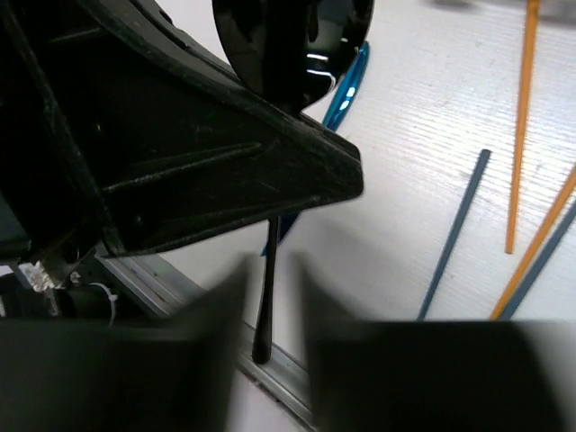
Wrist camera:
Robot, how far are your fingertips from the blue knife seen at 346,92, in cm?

Estimated at 22.1 centimetres.

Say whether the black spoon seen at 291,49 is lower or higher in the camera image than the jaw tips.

In the camera image, the black spoon seen at 291,49 appears higher than the jaw tips.

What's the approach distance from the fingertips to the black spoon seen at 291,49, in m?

Approx. 0.022 metres.

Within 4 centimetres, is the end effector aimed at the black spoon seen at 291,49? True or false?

False

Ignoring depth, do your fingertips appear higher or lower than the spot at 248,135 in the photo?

In the photo, the fingertips appear lower than the spot at 248,135.

